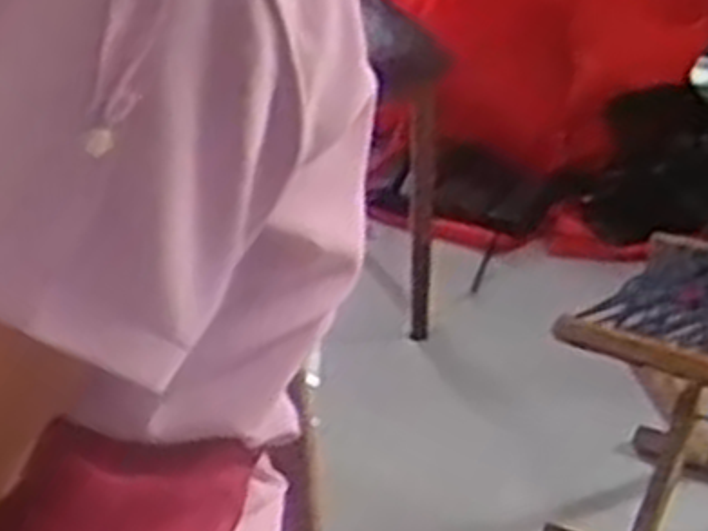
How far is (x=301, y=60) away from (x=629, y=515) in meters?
1.194

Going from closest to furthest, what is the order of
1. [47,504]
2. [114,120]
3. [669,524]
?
[114,120]
[47,504]
[669,524]

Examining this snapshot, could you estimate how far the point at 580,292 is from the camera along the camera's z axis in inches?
93.89

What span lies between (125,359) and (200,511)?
130 mm

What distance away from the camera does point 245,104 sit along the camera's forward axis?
2.011ft

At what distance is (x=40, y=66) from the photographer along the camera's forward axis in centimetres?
61.2

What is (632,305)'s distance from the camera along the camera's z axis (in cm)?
158.6

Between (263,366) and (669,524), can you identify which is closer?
(263,366)

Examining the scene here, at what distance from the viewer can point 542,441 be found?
184.5 centimetres

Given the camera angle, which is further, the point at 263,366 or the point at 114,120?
the point at 263,366

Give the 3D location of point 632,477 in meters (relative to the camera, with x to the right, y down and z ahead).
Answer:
(0.342, 0.262, 1.782)

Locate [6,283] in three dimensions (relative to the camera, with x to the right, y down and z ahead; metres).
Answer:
(-0.141, 0.007, 0.574)

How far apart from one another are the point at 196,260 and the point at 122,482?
0.127 meters

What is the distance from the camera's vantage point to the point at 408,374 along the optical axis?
2.089m

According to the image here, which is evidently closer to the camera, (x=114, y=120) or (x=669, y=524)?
(x=114, y=120)

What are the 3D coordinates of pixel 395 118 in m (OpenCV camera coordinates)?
(0.065, -0.237, 2.368)

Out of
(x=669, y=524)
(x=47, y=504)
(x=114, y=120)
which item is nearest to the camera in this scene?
(x=114, y=120)

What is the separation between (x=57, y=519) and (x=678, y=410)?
3.938 ft

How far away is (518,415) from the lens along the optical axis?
188.2 cm

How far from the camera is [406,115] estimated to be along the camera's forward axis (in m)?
2.382

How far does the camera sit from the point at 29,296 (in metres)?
0.572

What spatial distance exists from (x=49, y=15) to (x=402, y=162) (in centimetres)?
178.2

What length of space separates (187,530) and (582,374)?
4.837ft
